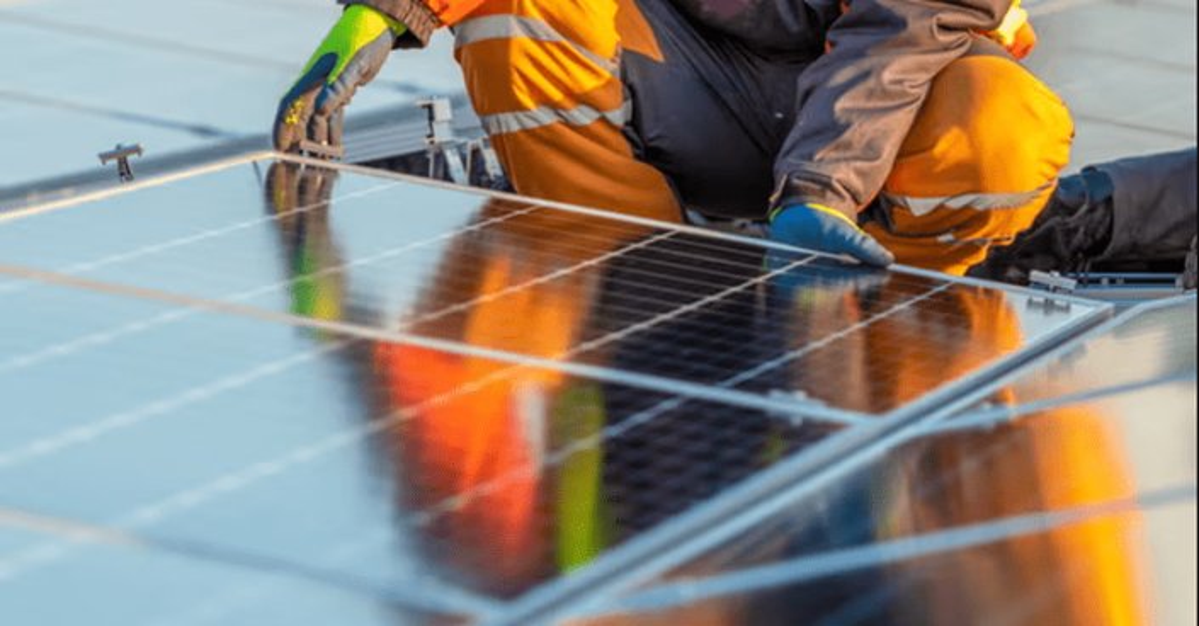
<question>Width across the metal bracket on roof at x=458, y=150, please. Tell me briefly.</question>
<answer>The metal bracket on roof at x=458, y=150: about 8 cm.</answer>
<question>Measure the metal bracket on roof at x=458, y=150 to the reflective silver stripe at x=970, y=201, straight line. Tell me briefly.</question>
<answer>It's about 71 cm.</answer>
